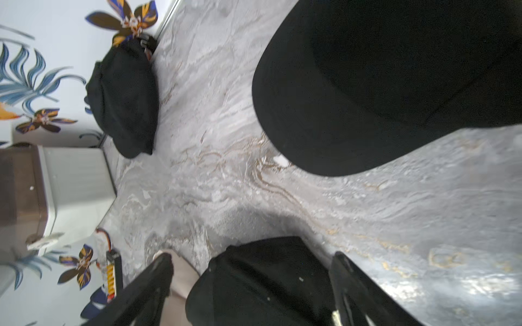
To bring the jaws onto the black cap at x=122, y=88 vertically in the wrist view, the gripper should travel 1.9 inches up.
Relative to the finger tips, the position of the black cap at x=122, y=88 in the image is higher.
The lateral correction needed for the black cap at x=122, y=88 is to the left.
